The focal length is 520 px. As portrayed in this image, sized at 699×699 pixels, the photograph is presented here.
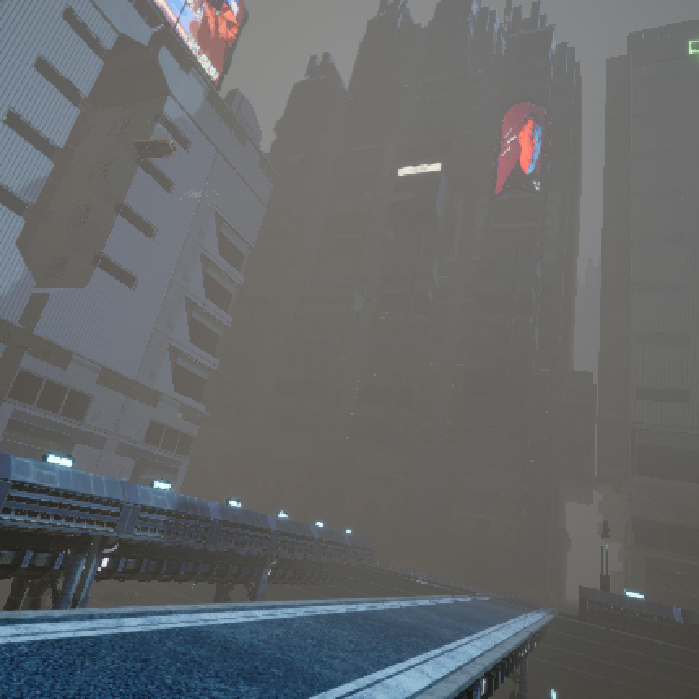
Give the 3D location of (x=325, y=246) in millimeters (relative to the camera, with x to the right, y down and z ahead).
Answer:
(-3611, -15327, 75966)

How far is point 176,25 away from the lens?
2197 inches

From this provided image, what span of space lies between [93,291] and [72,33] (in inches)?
915

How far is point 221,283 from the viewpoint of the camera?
66307 mm

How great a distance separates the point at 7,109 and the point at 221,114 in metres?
28.1

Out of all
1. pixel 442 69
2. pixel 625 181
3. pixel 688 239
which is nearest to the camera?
pixel 688 239

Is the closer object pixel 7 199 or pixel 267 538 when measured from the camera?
pixel 267 538

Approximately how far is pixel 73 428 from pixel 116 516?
3110 centimetres

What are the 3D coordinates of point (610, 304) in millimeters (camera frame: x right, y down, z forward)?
(30118, -5309, 61176)

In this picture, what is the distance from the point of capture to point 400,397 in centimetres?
5975

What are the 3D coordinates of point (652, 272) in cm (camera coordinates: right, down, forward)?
(3308, -857, 5779)

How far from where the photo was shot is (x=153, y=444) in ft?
187

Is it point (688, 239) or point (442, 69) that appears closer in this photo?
point (688, 239)

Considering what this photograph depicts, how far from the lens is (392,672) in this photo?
8.60 meters

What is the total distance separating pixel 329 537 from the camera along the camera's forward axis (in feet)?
128

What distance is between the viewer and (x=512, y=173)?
68756mm

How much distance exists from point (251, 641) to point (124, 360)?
160ft

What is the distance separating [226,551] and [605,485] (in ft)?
140

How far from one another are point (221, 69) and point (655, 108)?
179 ft

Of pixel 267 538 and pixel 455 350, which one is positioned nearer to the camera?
pixel 267 538

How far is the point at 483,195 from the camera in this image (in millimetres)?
69939

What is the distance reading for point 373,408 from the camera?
201 feet

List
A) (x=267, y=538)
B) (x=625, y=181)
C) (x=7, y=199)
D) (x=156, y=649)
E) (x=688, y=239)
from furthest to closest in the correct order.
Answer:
(x=625, y=181), (x=688, y=239), (x=7, y=199), (x=267, y=538), (x=156, y=649)
